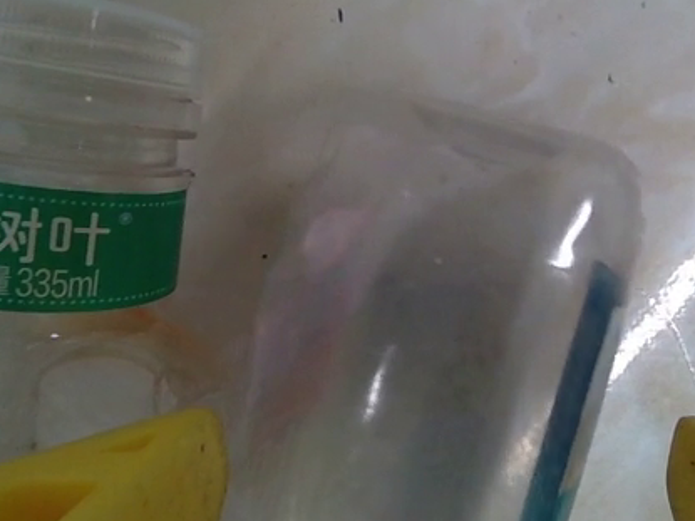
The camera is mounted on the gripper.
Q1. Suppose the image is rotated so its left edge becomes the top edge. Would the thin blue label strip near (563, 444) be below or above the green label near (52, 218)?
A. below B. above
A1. A

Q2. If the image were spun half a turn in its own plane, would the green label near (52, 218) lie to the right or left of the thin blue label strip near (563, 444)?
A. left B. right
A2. B

